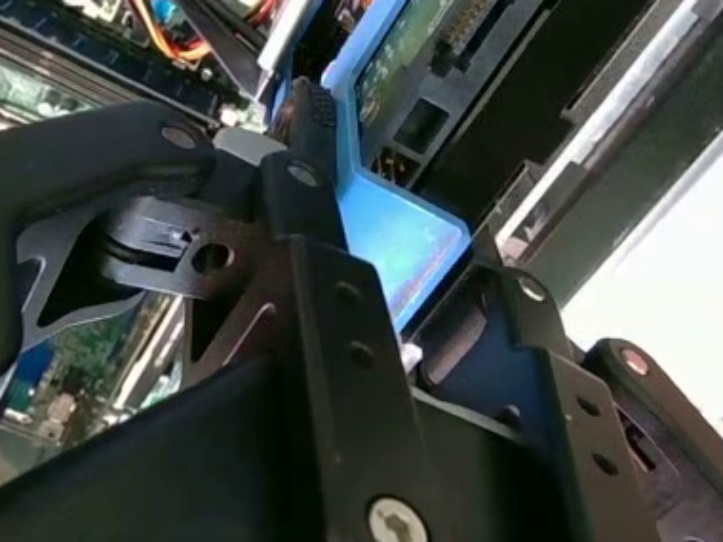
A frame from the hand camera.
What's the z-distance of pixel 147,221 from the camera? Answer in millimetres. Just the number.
104
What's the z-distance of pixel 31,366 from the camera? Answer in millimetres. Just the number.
417
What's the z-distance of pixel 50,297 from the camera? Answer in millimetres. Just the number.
97
